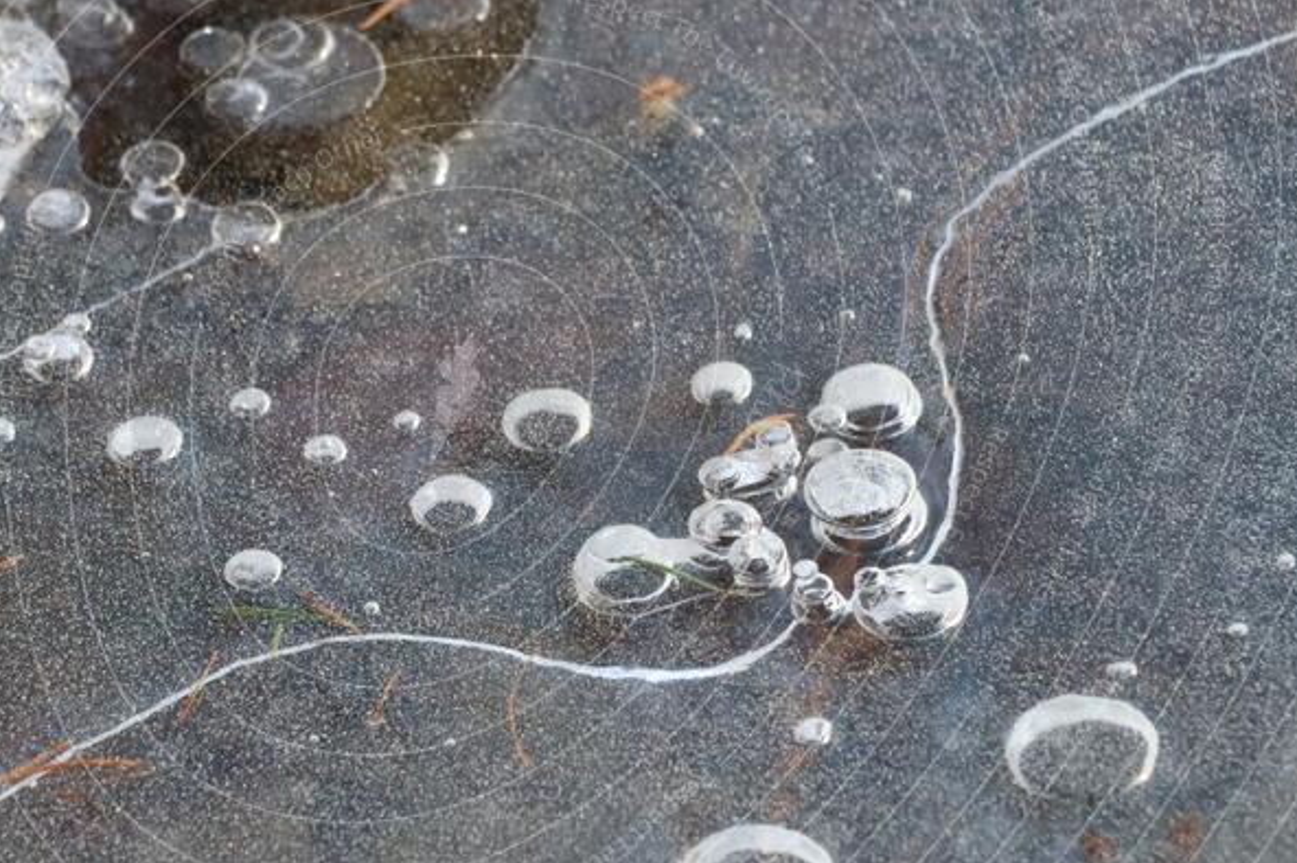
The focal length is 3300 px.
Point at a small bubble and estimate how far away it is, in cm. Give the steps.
Position in the image: (1081, 748)
Edge pixels: (1004, 750), (1157, 743)
Apparent span = sqrt((1157 - 1004)**2 + (750 - 743)**2) = 153 px
Physical span ~ 2.8 cm
Distance from the camera = focal length * physical span / apparent span = 3300 * 2.8 / 153 = 60.4 cm
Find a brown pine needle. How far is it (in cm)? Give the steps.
Position in the image: (97, 765)
Edge pixels: (40, 769), (152, 765)
Apparent span = sqrt((152 - 40)**2 + (769 - 765)**2) = 112 px
Physical span ~ 2.1 cm
Distance from the camera = focal length * physical span / apparent span = 3300 * 2.1 / 112 = 61.9 cm
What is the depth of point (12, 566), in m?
0.641
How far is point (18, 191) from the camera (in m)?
0.692
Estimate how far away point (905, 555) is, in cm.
62.3
